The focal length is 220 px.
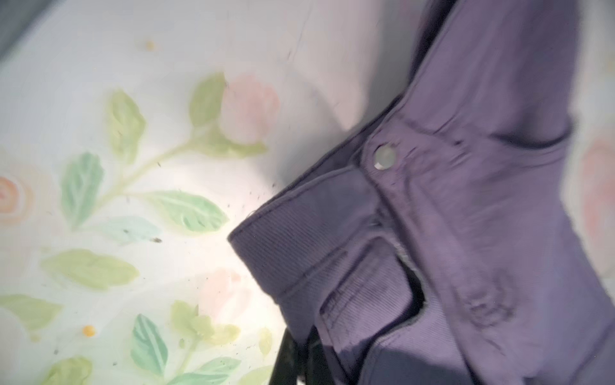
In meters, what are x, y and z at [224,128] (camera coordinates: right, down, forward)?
(-0.052, -0.053, 0.150)

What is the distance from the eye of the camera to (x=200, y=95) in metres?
0.144

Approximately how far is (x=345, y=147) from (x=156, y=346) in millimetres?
202

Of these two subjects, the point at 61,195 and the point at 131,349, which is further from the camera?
the point at 131,349

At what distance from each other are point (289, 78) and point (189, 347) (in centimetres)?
20.4

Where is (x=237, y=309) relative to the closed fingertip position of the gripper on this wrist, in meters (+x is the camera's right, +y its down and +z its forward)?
(-0.048, 0.023, 0.078)

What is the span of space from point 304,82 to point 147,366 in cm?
23.1

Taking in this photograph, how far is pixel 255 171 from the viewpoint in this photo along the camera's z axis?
15.9 cm

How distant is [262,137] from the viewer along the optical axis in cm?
15.6

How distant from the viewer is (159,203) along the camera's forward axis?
5.88 inches

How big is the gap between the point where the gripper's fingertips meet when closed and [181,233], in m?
0.110

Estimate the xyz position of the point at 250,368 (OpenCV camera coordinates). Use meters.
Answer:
(-0.042, 0.125, 0.182)

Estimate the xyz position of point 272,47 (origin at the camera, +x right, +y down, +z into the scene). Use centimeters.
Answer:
(-1.9, -10.4, 14.8)

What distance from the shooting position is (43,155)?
0.132 metres

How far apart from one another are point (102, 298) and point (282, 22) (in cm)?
21.8

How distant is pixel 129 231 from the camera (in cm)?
14.8

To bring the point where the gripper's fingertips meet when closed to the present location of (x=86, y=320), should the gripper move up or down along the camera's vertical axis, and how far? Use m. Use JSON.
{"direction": "down", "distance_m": 0.021}

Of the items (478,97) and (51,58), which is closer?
(51,58)

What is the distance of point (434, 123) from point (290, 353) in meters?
0.169

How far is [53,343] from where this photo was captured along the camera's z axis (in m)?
0.149

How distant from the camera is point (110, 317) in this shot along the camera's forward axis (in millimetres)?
154

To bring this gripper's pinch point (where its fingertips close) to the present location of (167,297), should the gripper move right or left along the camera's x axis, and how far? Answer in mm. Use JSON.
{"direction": "left", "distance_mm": 97}

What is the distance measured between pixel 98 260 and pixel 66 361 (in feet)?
0.242

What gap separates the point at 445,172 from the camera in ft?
0.520
